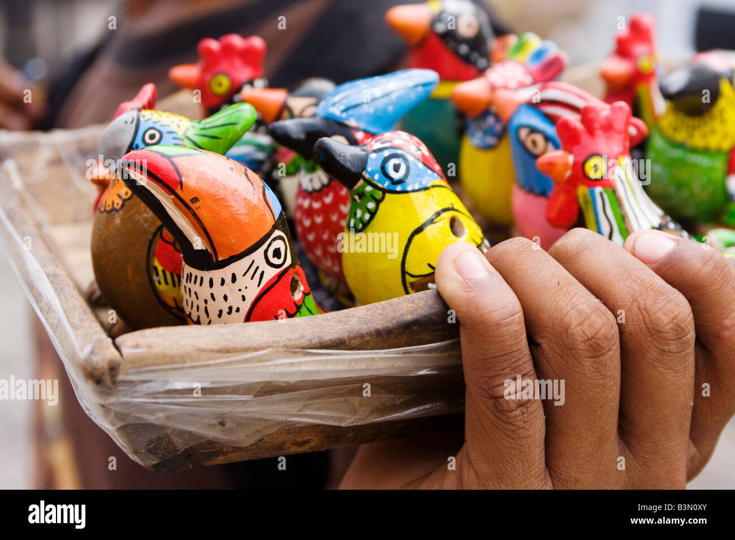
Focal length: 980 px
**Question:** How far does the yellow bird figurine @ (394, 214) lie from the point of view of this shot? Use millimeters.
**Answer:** approx. 232 mm

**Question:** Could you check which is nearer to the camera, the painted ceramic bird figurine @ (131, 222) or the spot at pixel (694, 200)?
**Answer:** the painted ceramic bird figurine @ (131, 222)

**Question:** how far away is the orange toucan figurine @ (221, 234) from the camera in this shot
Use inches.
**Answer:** approx. 8.4 in

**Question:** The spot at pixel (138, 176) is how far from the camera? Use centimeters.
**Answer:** approx. 20.9 cm

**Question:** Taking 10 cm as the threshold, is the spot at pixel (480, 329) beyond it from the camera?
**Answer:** yes

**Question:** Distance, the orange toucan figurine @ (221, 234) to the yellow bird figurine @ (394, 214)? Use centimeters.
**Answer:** approx. 4.3 cm

